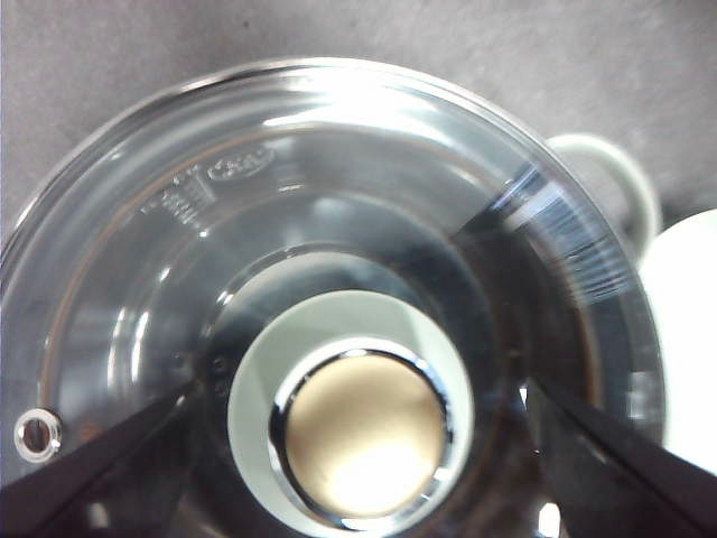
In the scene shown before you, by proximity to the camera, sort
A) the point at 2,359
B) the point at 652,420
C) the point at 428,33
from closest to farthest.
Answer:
1. the point at 2,359
2. the point at 652,420
3. the point at 428,33

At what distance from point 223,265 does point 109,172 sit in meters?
0.089

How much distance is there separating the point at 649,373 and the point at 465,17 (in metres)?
0.266

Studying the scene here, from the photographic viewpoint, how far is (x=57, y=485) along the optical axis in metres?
0.079

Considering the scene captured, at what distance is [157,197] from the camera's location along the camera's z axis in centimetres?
19.3

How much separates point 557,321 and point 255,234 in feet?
0.491

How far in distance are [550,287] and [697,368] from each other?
0.651ft

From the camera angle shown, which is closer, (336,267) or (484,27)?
(336,267)

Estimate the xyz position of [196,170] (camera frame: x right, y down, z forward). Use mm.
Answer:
(-67, -37, 195)

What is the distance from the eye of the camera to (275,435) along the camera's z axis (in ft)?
0.400

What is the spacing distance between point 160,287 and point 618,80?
330 mm

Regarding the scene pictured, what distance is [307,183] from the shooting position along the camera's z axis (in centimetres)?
23.7

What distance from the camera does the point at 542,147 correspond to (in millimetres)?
192

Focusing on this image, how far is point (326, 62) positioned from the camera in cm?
18.1

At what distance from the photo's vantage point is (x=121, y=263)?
0.198 m

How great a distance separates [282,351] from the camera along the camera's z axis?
140 millimetres

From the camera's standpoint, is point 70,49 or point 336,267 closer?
point 336,267

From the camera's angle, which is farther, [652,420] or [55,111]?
[55,111]

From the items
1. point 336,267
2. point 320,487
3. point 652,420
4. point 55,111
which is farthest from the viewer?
point 55,111

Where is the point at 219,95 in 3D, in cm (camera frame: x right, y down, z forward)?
(-5.3, -5.9, 17.5)

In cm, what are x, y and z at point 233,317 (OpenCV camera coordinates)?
(-7.5, 2.7, 27.5)

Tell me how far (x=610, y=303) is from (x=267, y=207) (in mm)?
157

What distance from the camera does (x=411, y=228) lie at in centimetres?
27.0
